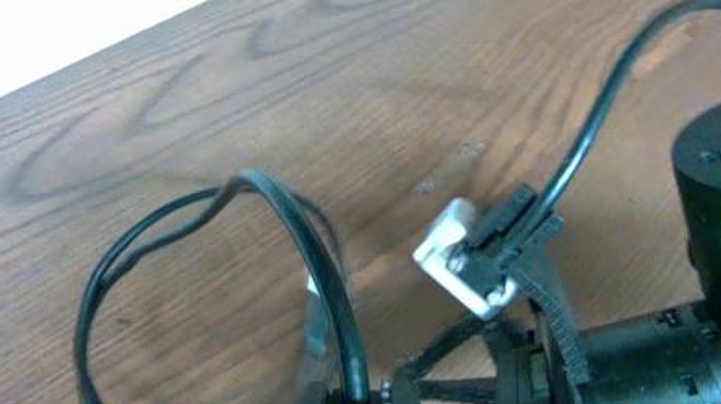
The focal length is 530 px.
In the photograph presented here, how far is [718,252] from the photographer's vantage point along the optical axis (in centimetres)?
15.2

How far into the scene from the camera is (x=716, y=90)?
1.736 ft

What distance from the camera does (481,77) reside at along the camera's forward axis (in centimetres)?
51.6

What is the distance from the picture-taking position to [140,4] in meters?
0.501

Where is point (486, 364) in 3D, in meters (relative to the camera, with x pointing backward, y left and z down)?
(-0.367, -0.089, 0.115)

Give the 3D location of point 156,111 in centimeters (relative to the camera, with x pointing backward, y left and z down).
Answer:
(-46.9, 18.0, -8.0)

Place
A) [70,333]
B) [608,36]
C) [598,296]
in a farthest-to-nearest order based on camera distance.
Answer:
[608,36]
[598,296]
[70,333]

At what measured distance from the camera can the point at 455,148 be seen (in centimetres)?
46.8

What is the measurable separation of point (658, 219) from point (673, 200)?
0.027m

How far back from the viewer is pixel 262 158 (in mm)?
449

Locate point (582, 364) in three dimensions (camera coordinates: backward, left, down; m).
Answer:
(-0.194, -0.083, 0.061)

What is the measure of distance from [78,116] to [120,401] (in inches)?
10.06

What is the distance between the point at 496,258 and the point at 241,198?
276 mm

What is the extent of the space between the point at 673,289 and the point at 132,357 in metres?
0.407

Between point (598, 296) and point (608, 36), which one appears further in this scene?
point (608, 36)

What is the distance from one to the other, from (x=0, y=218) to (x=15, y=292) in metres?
0.068

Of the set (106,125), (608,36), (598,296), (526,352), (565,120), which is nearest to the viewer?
(526,352)

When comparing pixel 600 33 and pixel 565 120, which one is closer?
pixel 565 120

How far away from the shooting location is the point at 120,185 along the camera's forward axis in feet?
1.397

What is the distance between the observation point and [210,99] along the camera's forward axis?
1.573ft

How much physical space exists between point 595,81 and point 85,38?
486mm

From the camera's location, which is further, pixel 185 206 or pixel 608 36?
pixel 608 36

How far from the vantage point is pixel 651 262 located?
420 millimetres
